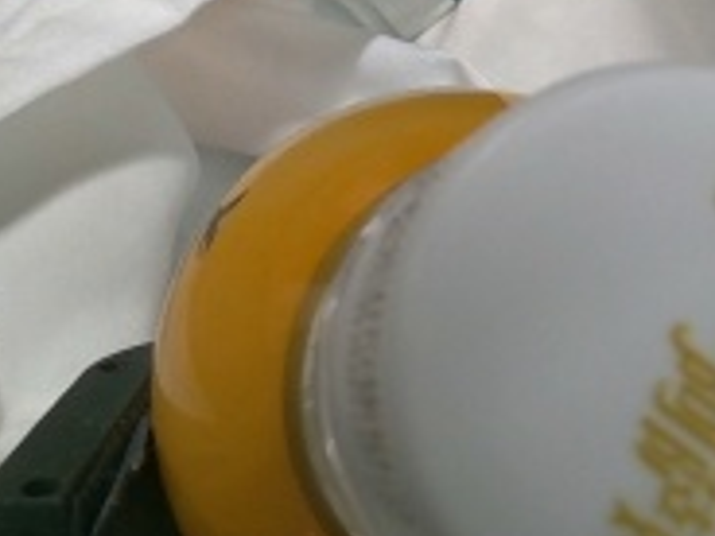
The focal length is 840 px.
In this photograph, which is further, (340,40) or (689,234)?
(340,40)

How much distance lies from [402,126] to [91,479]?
43 millimetres

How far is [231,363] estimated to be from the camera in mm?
71

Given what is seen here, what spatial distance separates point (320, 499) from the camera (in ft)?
0.221

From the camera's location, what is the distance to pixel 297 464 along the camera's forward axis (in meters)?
0.068

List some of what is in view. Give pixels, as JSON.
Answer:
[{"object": "bottle", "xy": [394, 464]}]

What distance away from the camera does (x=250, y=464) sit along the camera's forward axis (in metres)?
0.071

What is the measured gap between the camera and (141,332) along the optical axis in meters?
0.178

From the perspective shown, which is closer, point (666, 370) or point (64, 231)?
point (666, 370)

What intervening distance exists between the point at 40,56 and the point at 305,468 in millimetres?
137

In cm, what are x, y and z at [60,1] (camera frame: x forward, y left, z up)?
(18.6, 6.4, 5.7)

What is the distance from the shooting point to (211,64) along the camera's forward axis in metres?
0.233

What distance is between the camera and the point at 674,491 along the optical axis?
0.044 m

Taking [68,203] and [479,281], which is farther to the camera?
[68,203]

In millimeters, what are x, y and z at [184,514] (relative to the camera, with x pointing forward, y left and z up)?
(78, 16, -23)

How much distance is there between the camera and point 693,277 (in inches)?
1.79

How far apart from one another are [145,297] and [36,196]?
0.032 metres

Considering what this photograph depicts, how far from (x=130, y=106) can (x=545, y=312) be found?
17.2cm
